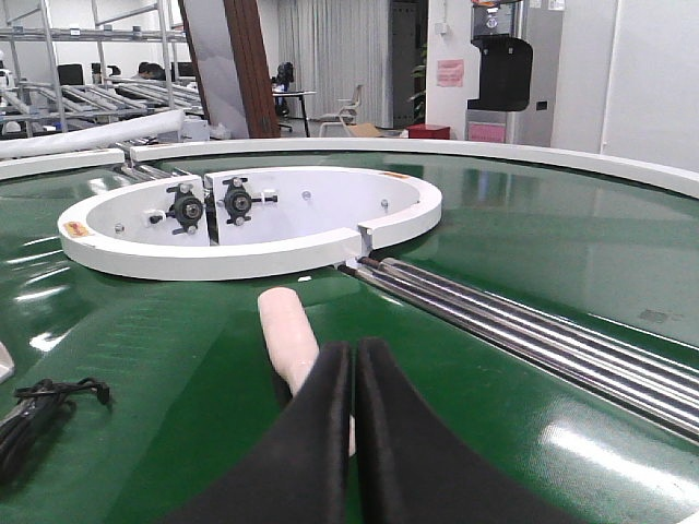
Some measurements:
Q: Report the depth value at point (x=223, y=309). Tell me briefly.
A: That's 60.6cm.
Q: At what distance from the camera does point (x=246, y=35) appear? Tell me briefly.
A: The depth is 201.9cm.
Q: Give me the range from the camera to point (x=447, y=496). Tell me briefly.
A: Roughly 6.3cm from the viewpoint.
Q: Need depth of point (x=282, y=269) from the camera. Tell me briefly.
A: 68.4cm.
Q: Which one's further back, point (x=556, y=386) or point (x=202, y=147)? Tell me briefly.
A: Point (x=202, y=147) lies farther out.
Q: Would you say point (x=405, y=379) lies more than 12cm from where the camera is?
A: Nope.
